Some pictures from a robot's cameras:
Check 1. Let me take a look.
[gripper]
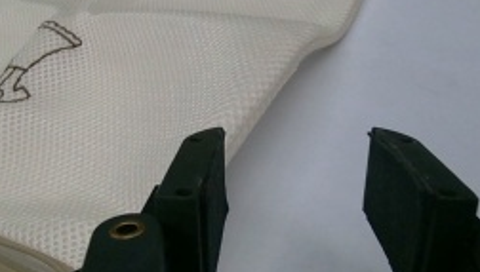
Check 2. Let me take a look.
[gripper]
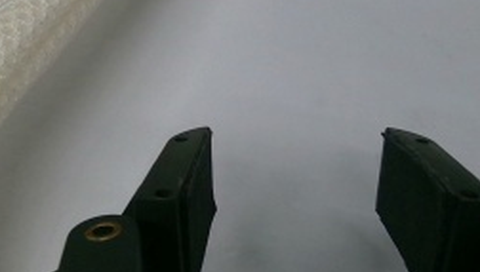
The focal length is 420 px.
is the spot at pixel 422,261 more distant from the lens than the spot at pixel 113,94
No

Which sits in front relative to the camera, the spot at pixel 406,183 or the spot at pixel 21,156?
The spot at pixel 406,183

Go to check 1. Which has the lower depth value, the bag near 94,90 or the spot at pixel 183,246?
The spot at pixel 183,246

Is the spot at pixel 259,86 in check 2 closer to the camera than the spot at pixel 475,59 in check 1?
Yes

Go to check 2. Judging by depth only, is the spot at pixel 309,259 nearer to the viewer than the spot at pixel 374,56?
Yes

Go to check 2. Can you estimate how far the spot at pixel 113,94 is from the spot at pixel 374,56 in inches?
3.9 inches

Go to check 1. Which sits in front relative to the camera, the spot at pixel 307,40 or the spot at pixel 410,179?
The spot at pixel 410,179

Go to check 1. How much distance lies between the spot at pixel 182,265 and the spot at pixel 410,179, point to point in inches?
1.9 inches

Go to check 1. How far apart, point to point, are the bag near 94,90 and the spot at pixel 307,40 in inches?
5.5 inches

